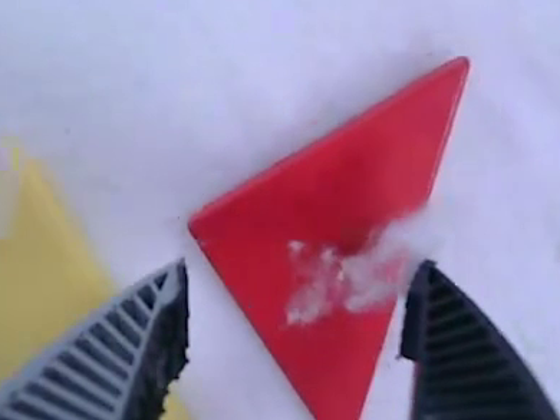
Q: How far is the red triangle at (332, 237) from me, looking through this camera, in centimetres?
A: around 13.9cm
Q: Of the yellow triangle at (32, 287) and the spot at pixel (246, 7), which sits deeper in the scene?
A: the yellow triangle at (32, 287)
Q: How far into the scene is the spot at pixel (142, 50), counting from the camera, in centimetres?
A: around 13.6cm
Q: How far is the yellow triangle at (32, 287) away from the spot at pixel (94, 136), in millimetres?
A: around 42mm
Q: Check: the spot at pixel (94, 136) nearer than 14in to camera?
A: yes
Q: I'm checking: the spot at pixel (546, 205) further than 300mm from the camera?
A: no
